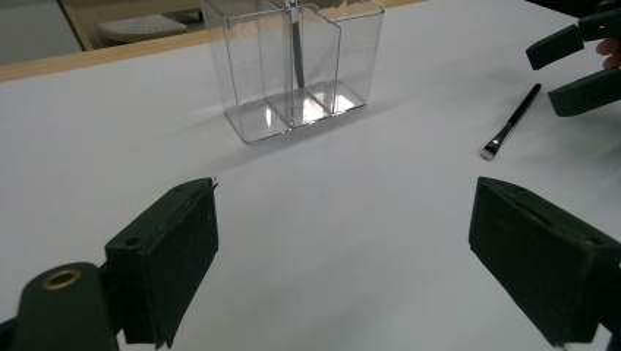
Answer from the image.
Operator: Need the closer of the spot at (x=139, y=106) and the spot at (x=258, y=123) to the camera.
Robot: spot at (x=258, y=123)
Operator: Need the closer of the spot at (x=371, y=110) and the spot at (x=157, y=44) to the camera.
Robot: spot at (x=371, y=110)
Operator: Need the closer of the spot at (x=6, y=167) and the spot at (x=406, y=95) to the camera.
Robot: spot at (x=6, y=167)
